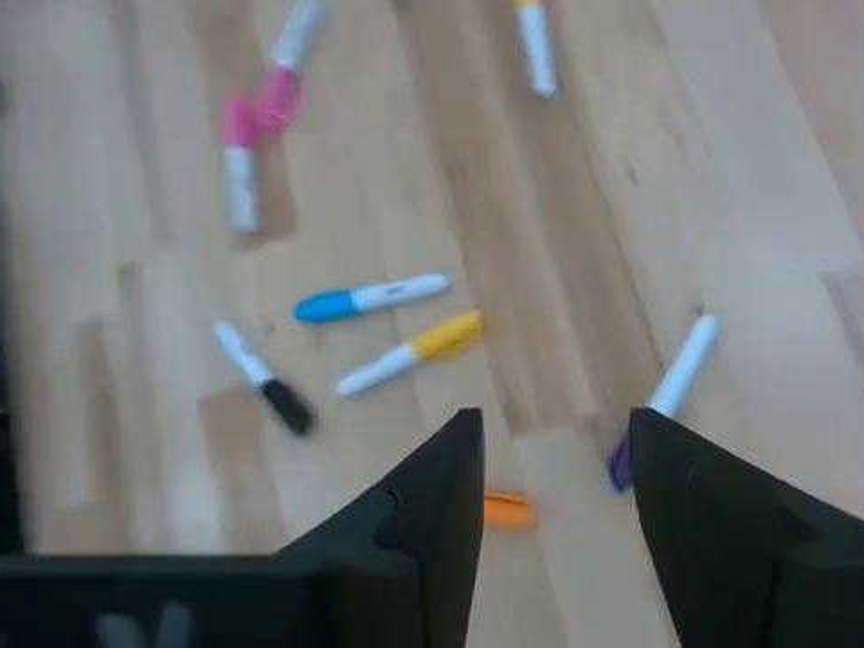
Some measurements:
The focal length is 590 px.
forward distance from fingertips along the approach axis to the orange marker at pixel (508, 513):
12.8 cm
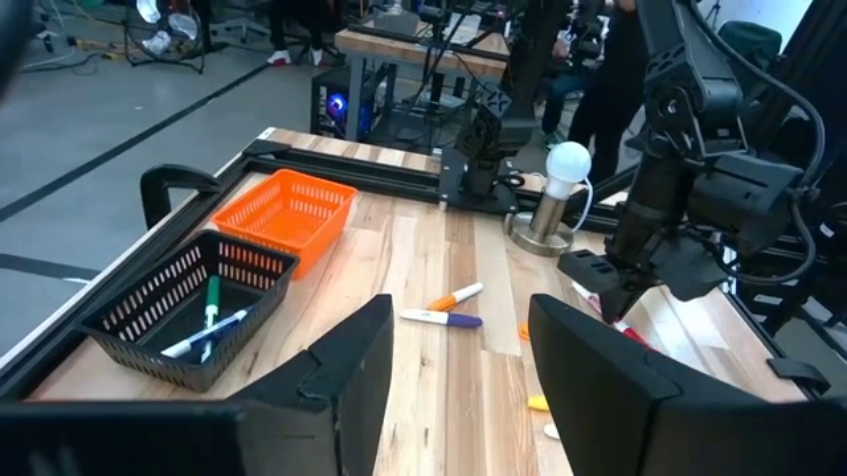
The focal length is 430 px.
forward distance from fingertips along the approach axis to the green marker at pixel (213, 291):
29.3 cm
